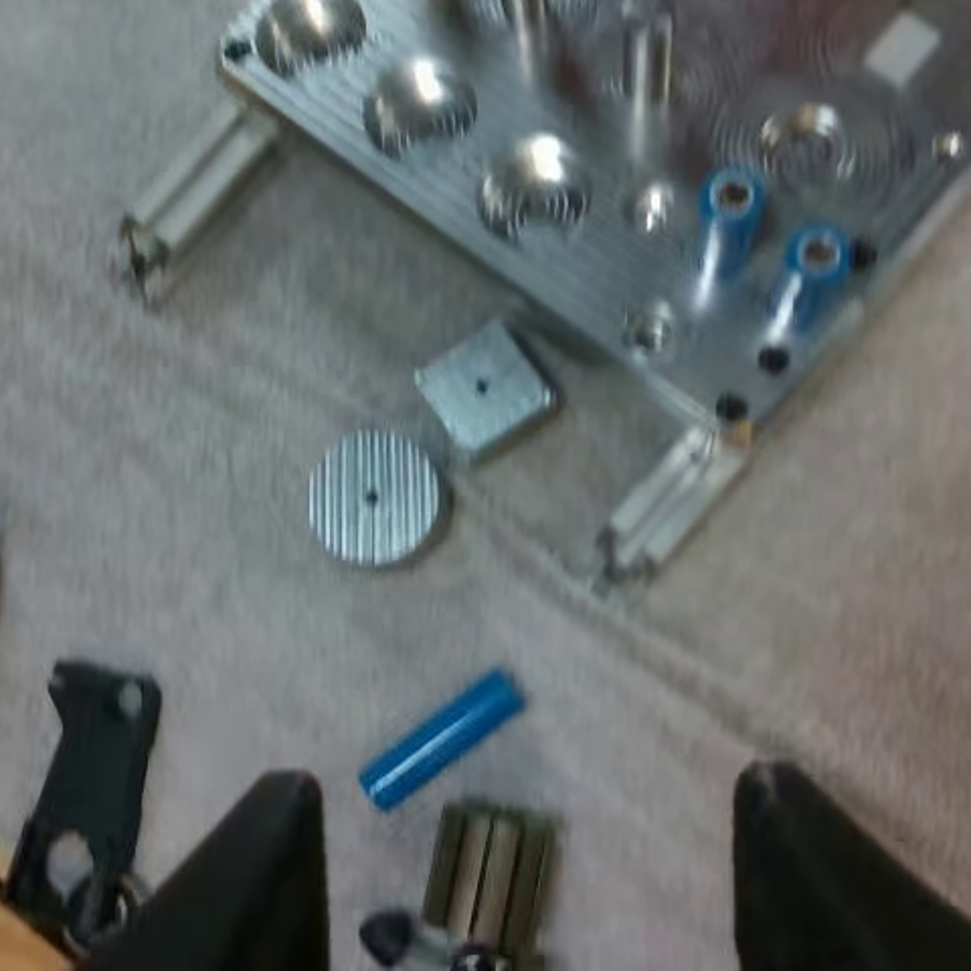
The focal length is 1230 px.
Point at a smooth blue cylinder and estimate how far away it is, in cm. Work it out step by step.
Position in the image: (468, 719)
Edge pixels: (369, 794), (514, 684)
Size in pixels = √((514 - 369)² + (794 - 684)²) = 182 px
Actual size ≈ 6.4 cm
Distance from the camera = focal length × actual size / size in pixels = 1230 × 6.4 / 182 = 43.3 cm
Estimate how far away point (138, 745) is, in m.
0.45
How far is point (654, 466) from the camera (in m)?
0.46
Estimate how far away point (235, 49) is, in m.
0.45
